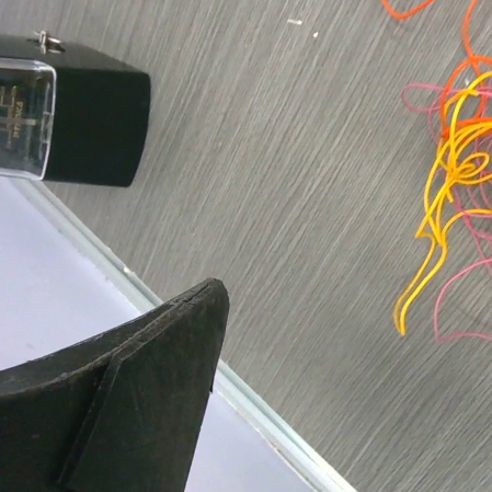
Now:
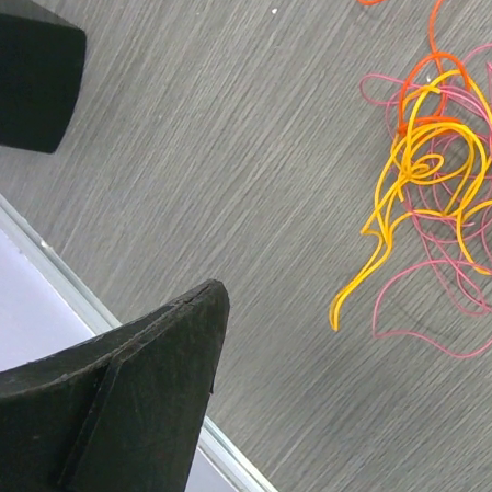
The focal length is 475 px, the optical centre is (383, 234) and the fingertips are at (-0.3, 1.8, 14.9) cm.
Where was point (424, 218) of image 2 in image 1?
[474, 216]
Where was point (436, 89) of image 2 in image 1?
[475, 91]
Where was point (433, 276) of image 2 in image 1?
[486, 273]
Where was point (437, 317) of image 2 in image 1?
out of view
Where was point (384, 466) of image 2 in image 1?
[454, 460]
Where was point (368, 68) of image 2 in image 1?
[408, 78]
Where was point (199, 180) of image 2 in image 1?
[259, 199]
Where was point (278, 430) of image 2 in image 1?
[350, 429]
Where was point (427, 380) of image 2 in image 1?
[491, 374]
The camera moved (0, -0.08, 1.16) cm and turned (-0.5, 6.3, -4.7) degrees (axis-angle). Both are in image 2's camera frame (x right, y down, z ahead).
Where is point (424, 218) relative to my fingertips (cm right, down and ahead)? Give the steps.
Same point in image 1: (474, 216)
Lens distortion: small
With the camera's turn undone = (474, 216) rotated by (0.5, -6.3, 4.7) degrees = (422, 217)
Parallax in x = 422 - 424 = -2 px, too small to triangulate
Estimated depth ~ 26.3 cm
Right of the camera = (x - centre x) * depth / focal length = (424 - 383) * 26.3 / 475 = 2.3 cm
Down from the camera = (y - centre y) * depth / focal length = (218 - 234) * 26.3 / 475 = -0.9 cm
Offset = (right, down, depth) - fingertips = (2.3, -0.9, 26.3) - (-0.3, 1.8, 14.9) = (2.6, -2.7, 11.4) cm
Between the fingers? no
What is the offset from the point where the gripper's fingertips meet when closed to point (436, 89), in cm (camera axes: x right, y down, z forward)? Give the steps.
Same point in image 1: (475, 91)
Lens distortion: small
With the camera's turn undone = (475, 91) rotated by (0.5, -6.3, 4.7) degrees = (433, 95)
Parallax in y = 95 - 89 = 6 px, too small to triangulate
Estimated depth ~ 22.1 cm
Right of the camera = (x - centre x) * depth / focal length = (436 - 383) * 22.1 / 475 = 2.5 cm
Down from the camera = (y - centre y) * depth / focal length = (89 - 234) * 22.1 / 475 = -6.7 cm
Offset = (right, down, depth) - fingertips = (2.5, -6.7, 22.1) - (-0.3, 1.8, 14.9) = (2.8, -8.5, 7.2) cm
Between the fingers? no
